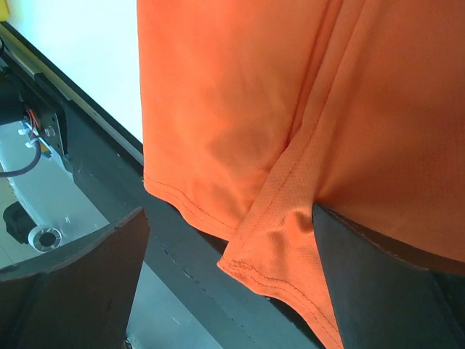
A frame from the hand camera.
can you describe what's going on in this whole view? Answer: a piece of orange cloth with stitched edges covers much of the view, lying partly over a white surface with a dark edge. two dark gripper fingers reach in from the bottom, and some wires and dark hardware show at the left.
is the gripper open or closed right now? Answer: it's open
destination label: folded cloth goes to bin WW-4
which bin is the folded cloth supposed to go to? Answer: bin WW-4
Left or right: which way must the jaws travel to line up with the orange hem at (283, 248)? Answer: right
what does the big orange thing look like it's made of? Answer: soft fabric
